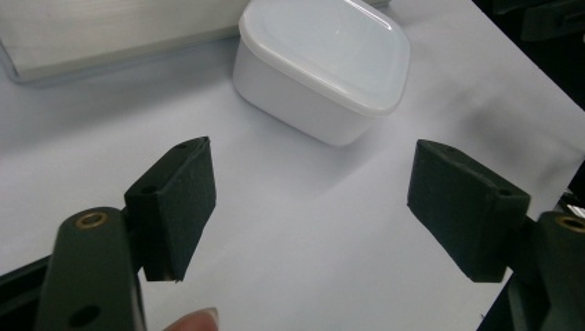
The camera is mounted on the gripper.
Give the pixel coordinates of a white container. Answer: (x=324, y=65)
